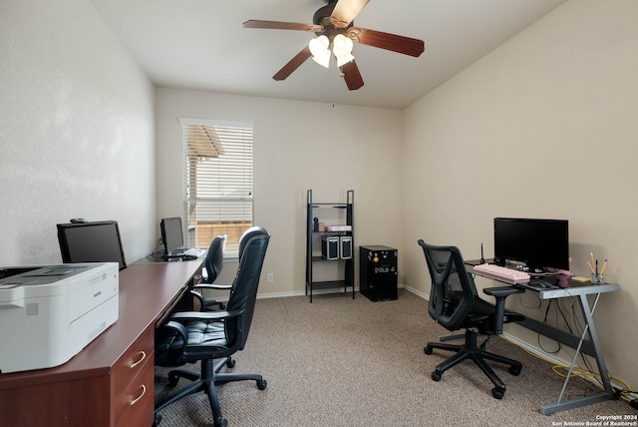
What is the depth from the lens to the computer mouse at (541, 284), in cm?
189.6
